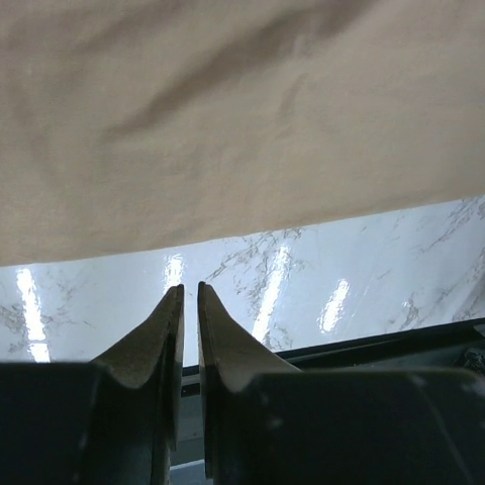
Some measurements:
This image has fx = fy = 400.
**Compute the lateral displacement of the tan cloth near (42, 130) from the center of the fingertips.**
Roughly 6.7cm left for the tan cloth near (42, 130).

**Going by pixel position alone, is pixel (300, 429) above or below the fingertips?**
In the picture, pixel (300, 429) is below the fingertips.

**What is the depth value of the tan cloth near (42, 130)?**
I'd estimate 18.1cm.

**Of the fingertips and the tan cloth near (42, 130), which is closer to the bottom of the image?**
The fingertips are closer to the bottom edge than the tan cloth near (42, 130).

